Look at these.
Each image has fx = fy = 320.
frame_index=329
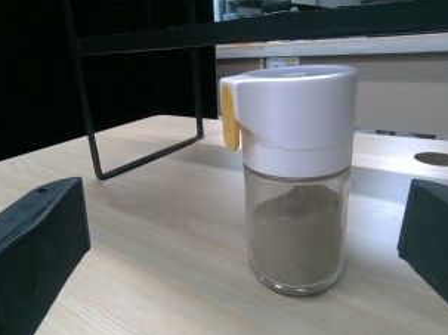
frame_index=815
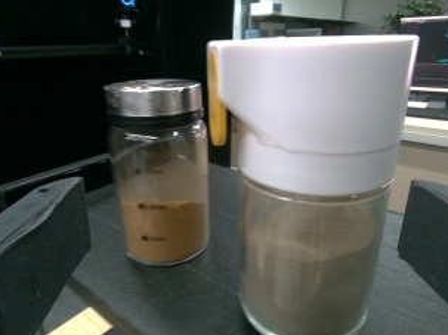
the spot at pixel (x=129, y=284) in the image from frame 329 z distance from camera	23.4 centimetres
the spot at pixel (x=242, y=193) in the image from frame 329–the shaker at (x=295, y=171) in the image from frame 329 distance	19.3 centimetres
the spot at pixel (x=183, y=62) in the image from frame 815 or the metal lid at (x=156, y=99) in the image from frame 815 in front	the metal lid at (x=156, y=99) in the image from frame 815
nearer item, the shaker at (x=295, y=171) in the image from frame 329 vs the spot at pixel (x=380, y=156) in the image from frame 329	the shaker at (x=295, y=171) in the image from frame 329
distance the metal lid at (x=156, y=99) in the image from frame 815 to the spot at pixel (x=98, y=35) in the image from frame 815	130.4 centimetres
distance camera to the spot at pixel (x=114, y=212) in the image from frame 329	34.0 centimetres
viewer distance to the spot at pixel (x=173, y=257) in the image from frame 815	22.3 centimetres
